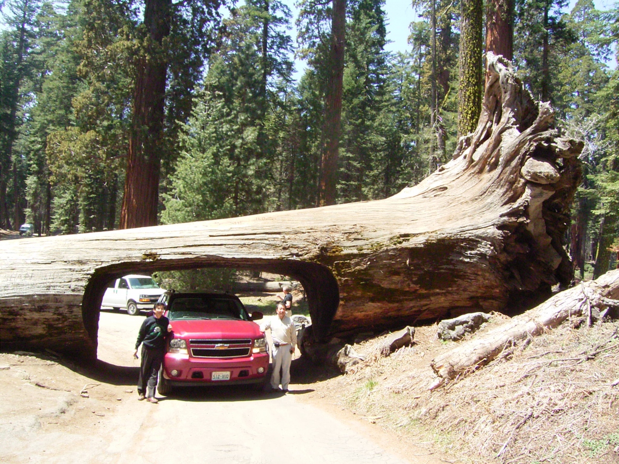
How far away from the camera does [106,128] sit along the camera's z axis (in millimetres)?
20078

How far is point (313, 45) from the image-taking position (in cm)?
2197

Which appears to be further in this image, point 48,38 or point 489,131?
point 48,38

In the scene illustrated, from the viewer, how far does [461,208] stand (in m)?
9.54

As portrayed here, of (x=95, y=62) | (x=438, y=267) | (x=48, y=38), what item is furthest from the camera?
(x=48, y=38)

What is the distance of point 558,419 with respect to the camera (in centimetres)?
478

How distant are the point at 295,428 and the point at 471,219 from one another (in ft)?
17.8

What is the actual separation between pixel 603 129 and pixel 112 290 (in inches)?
1144

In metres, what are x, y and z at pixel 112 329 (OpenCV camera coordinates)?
(-6.88, 3.41, 16.36)

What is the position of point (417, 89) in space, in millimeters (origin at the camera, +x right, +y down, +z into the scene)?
(8865, -11721, 38312)

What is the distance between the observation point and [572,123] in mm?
24250

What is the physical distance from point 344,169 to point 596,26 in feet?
63.7

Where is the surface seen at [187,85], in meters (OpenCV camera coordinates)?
(-5.13, -6.19, 19.69)

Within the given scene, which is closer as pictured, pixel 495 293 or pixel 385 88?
pixel 495 293

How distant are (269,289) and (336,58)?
13481 millimetres

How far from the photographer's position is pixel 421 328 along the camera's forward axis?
360 inches

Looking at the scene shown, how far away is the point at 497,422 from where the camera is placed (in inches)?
202

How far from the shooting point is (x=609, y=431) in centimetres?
438

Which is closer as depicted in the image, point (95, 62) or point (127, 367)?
point (127, 367)

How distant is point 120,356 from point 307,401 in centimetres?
648

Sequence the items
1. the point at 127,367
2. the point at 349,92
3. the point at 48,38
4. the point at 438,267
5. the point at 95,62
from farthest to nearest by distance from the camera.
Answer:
the point at 48,38 → the point at 349,92 → the point at 95,62 → the point at 127,367 → the point at 438,267

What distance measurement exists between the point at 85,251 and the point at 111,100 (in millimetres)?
13796

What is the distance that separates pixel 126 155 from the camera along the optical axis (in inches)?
792
